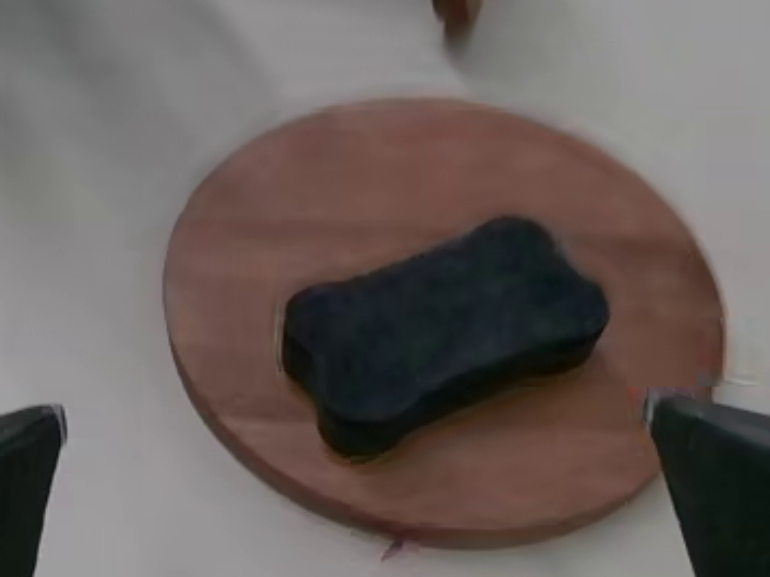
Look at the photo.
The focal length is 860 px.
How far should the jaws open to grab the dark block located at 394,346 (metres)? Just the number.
0.035
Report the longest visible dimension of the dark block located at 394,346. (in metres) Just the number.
0.068
